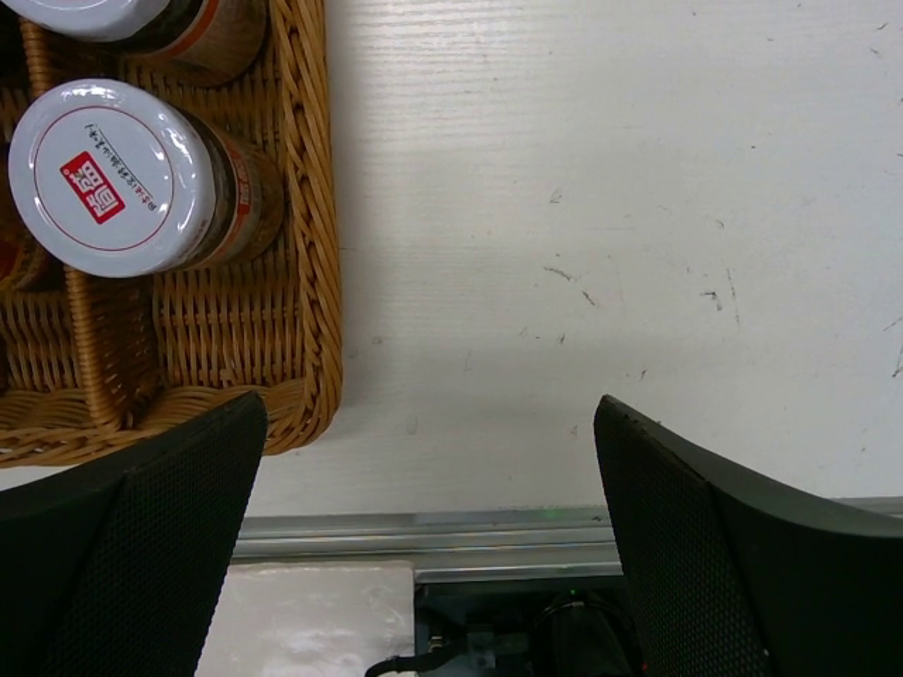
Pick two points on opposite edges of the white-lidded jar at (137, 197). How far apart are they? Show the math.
Actual size ~ 5.8 cm
Edges: (97, 274), (181, 114)
Size in the image = sqrt((181 - 97)**2 + (274 - 114)**2) = 181 px
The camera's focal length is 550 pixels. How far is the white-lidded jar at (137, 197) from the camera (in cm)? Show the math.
Depth = focal length * actual size / size in the image = 550 * 5.8 / 181 = 17.6 cm
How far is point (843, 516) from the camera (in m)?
0.071
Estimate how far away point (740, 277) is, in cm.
29.4
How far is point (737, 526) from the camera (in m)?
0.074
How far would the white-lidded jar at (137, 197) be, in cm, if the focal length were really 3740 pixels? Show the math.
Depth = focal length * actual size / size in the image = 3740 * 5.8 / 181 = 119.8 cm
